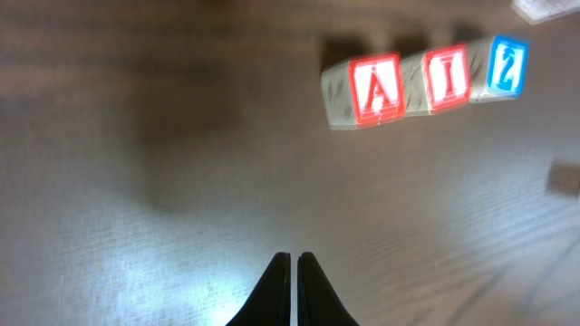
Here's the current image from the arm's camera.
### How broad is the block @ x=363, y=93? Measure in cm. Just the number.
4.1

